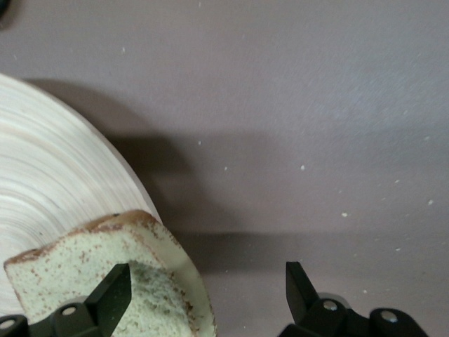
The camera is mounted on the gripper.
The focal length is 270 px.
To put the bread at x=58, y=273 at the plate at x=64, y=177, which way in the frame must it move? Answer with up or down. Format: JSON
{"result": "up"}
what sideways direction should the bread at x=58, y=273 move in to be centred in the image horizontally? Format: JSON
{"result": "right"}
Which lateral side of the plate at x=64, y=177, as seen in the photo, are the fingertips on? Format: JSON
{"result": "right"}
